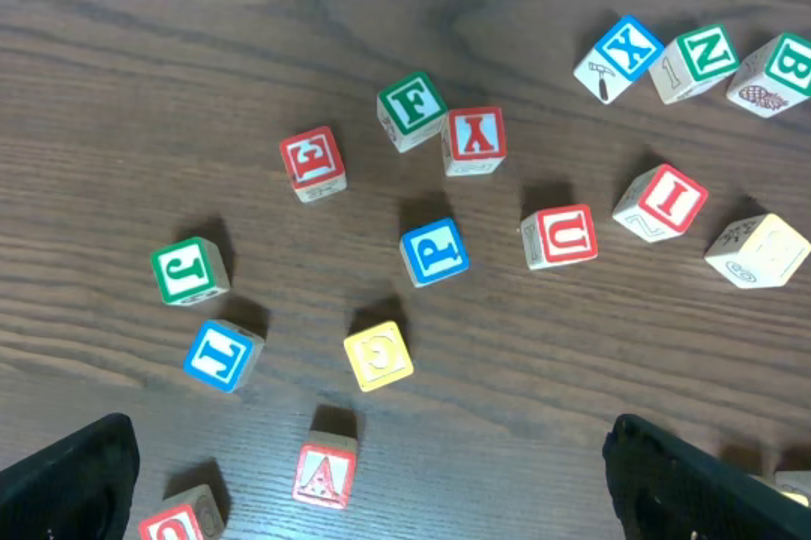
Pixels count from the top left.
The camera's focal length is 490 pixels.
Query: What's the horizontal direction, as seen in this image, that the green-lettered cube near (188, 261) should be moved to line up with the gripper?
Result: right
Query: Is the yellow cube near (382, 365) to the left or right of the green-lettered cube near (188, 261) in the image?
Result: right
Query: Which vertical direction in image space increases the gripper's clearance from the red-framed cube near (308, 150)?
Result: down
